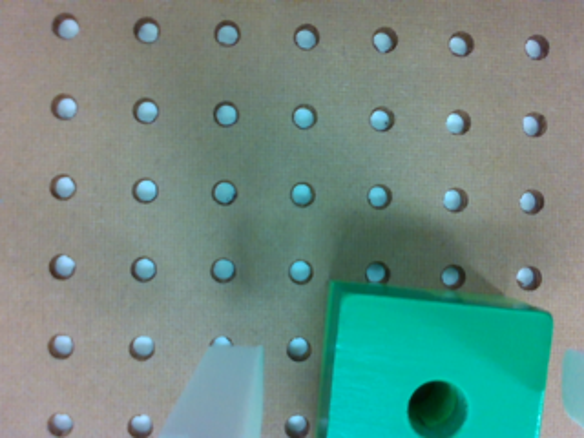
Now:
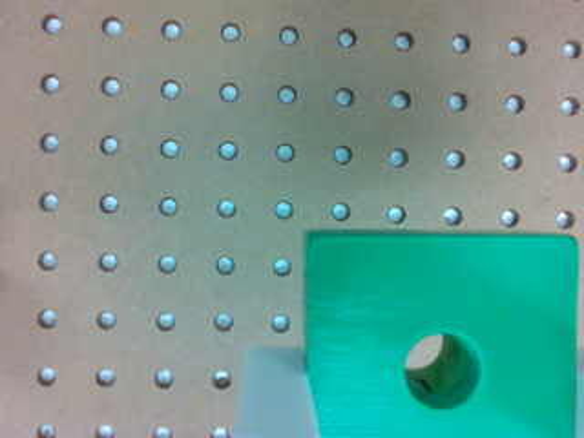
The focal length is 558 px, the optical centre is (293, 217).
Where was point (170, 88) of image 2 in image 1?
[146, 109]
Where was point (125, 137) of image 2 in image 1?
[84, 177]
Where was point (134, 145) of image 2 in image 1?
[96, 186]
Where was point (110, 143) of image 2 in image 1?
[63, 183]
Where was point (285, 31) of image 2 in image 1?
[300, 33]
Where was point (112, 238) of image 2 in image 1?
[67, 313]
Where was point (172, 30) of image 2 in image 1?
[148, 30]
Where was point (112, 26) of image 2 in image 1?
[66, 26]
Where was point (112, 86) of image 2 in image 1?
[66, 108]
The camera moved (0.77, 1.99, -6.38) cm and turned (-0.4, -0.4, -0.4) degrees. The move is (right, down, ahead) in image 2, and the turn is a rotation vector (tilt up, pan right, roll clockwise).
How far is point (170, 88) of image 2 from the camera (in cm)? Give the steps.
Match in image 1: (146, 109)
Lens distortion: small
Without the rotation = (146, 109) rotated by (0.4, 0.4, 0.4) degrees = (151, 104)
Shift in x = 151 - 170 = -19 px
Pixels from centre = 151 - 293 = -142 px
Depth = (focal length * move right - pixels from centre * move ahead) / shift = (558 * 0.77 - (-142) * (-6.38)) / (-19) = (429.66 - 905.96) / (-19) = -476.3 / (-19) = 25.1 cm
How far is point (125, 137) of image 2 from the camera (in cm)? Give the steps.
Match in image 1: (84, 177)
Lens distortion: small
Without the rotation = (84, 177) rotated by (0.4, 0.4, 0.4) degrees = (89, 172)
Shift in x = 89 - 125 = -36 px
Pixels from centre = 89 - 293 = -204 px
Depth = (focal length * move right - pixels from centre * move ahead) / shift = (558 * 0.77 - (-204) * (-6.38)) / (-36) = (429.66 - 1301.52) / (-36) = -871.86 / (-36) = 24.2 cm
